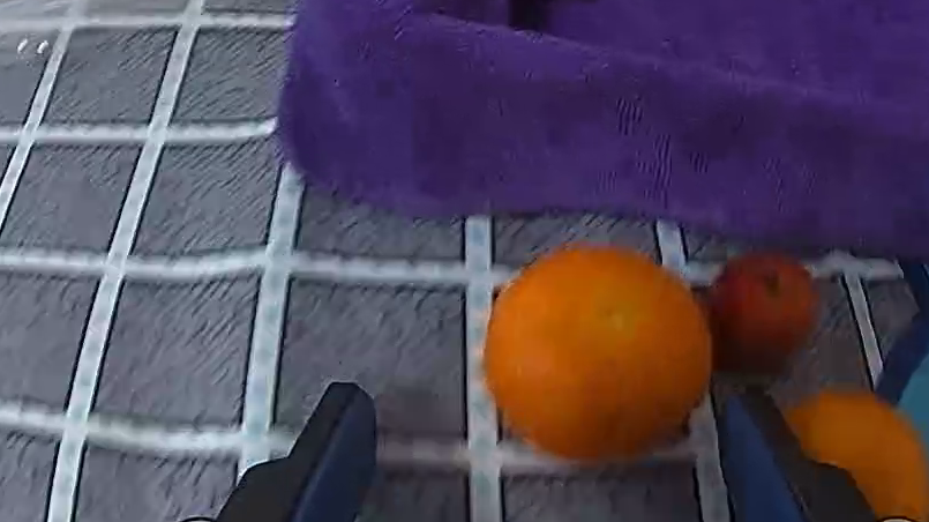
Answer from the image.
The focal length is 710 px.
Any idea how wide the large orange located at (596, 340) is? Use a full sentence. Measured across, the large orange located at (596, 340) comes to 3.8 centimeters.
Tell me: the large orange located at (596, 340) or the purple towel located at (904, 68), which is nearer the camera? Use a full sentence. Between the large orange located at (596, 340) and the purple towel located at (904, 68), the one more in the foreground is the large orange.
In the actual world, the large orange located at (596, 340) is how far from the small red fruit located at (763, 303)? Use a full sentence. The direct distance between the large orange located at (596, 340) and the small red fruit located at (763, 303) works out to 3.8 centimeters.
